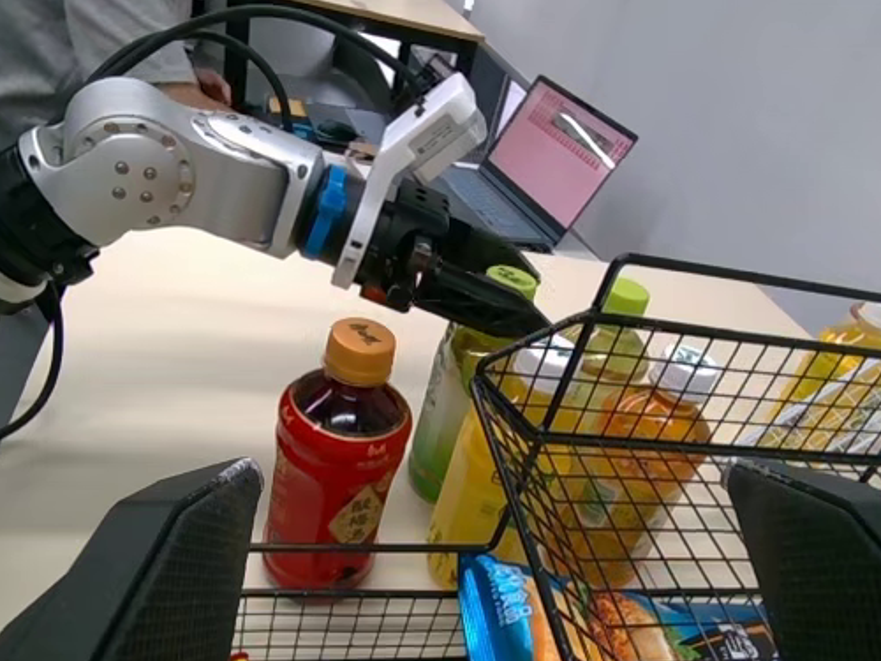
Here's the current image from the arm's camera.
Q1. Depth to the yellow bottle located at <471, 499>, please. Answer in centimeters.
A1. That's 36.1 cm.

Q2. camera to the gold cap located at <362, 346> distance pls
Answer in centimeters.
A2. Somewhere near 30.5 cm.

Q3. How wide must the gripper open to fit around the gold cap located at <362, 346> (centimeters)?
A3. Just about 3.0 cm.

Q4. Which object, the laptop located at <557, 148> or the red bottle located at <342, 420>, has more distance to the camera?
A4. I'd go with the laptop.

